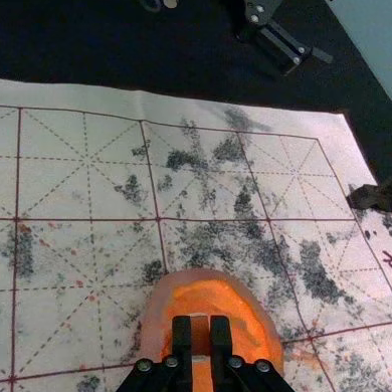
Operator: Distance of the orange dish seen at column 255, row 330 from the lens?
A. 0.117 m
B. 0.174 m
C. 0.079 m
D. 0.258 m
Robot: D.
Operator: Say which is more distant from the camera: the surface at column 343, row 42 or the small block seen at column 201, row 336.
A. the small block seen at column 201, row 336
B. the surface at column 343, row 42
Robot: B.
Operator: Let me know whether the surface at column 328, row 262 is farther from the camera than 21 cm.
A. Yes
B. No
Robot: A.
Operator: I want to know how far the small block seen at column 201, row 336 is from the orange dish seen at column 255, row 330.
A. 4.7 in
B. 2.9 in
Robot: A.
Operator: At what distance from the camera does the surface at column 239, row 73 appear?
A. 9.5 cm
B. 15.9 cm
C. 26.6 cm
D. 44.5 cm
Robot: D.
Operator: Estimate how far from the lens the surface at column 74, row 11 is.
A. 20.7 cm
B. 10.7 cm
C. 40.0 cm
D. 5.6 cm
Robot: C.
